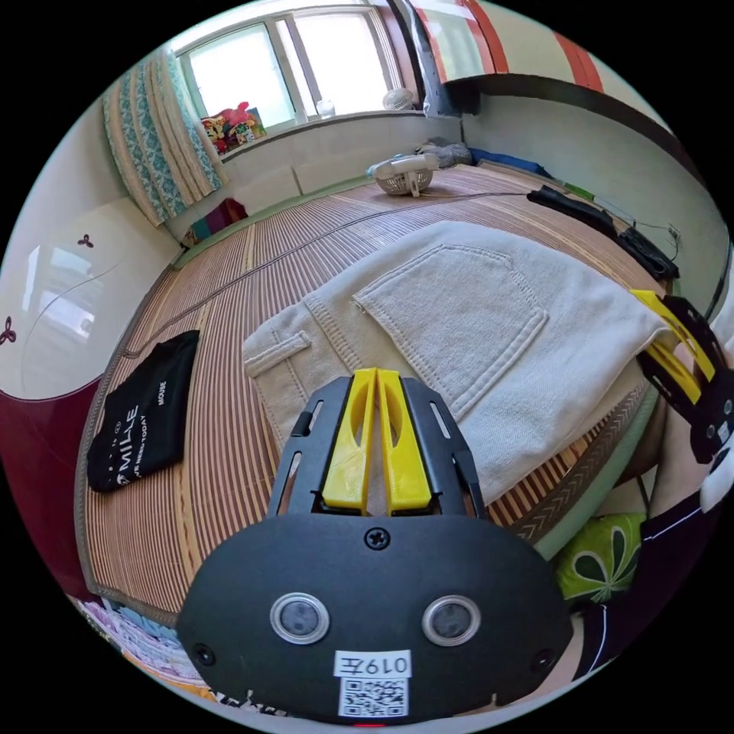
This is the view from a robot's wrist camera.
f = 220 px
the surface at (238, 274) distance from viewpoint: 67 centimeters
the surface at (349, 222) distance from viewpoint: 68 centimeters
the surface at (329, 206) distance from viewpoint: 94 centimeters
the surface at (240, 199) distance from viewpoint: 126 centimeters
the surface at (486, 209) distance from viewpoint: 62 centimeters
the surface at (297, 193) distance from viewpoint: 140 centimeters
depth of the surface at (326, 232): 68 centimeters
